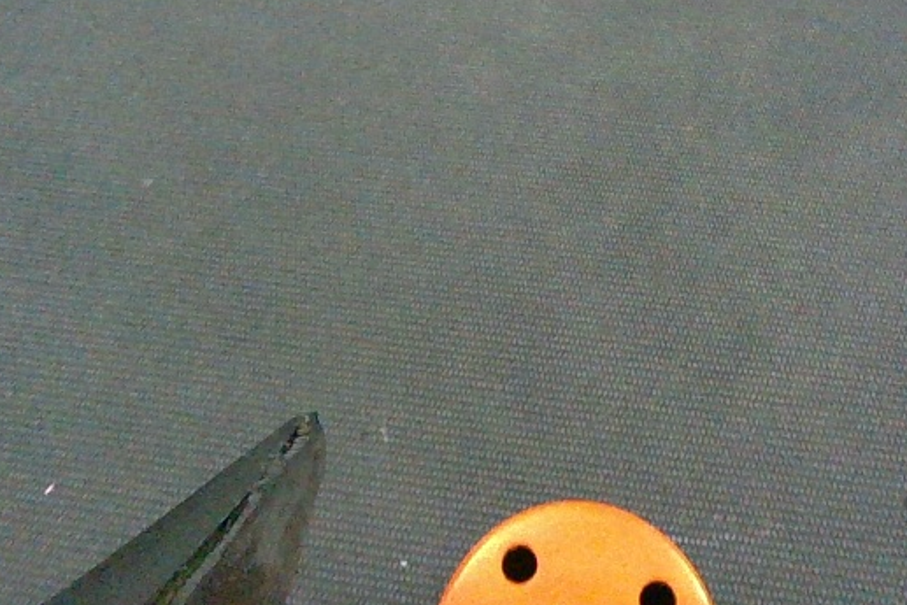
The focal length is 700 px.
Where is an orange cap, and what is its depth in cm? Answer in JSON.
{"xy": [576, 577], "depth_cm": 10.8}
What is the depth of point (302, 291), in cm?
22.1
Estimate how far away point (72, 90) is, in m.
0.272
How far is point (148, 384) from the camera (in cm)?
20.7
